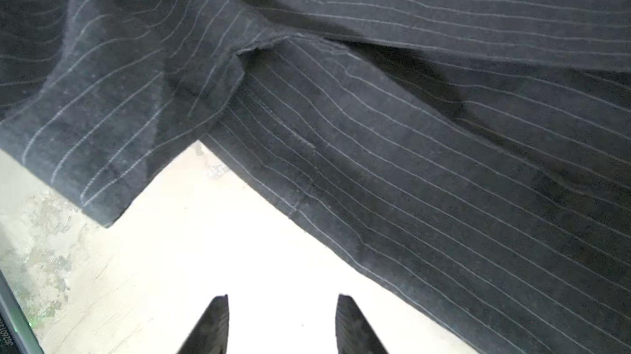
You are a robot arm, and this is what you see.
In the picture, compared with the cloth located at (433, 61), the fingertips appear lower.
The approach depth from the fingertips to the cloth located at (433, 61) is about 0.14 m.
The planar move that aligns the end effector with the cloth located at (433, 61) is 0.10 m to the right and 0.05 m up.
